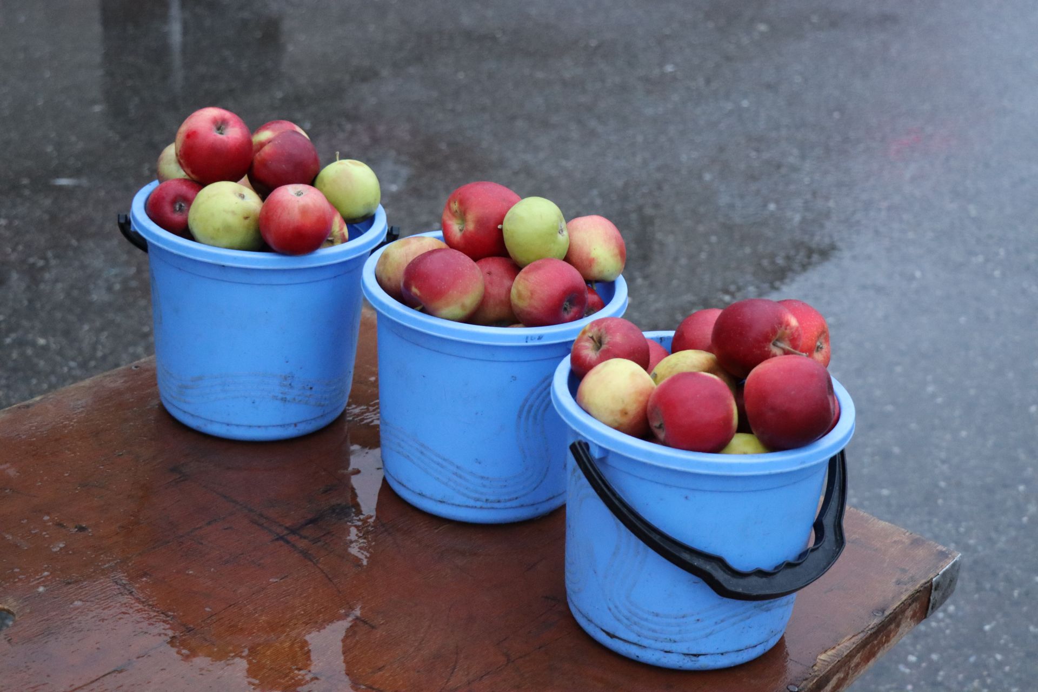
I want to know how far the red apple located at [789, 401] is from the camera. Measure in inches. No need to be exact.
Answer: Approximately 50 inches
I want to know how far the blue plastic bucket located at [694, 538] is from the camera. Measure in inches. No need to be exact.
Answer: Approximately 52 inches
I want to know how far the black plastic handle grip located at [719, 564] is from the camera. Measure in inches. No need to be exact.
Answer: Approximately 52 inches
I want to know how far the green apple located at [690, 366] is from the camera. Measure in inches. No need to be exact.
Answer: Approximately 55 inches
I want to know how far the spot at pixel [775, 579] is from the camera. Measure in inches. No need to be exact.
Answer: Approximately 52 inches
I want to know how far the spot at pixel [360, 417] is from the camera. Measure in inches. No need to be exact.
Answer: Approximately 68 inches
